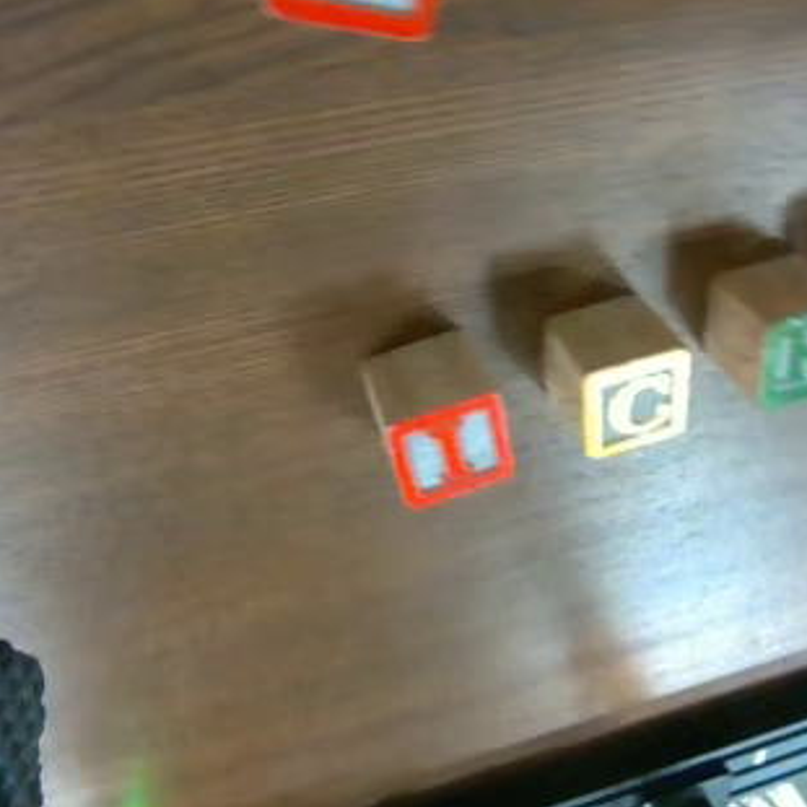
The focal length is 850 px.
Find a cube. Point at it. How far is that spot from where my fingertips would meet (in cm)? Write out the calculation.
Where the fingertips would meet: at (446, 684), depth ≈ 9.5 cm
Cube: at (618, 359), depth ≈ 21.6 cm
Ahead = object depth - fingertip depth = 21.6 - 9.5 = 12.1 cm
Right of the fingertips ≈ 4.3 cm
Down from the fingertips ≈ -4.0 cm
Distance = √(ahead² + right² + down²) = √(12.1² + 4.3² + (-4.0)²) = 13.4 cm
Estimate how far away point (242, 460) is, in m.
0.234
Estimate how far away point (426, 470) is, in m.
0.214
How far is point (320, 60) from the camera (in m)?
0.177
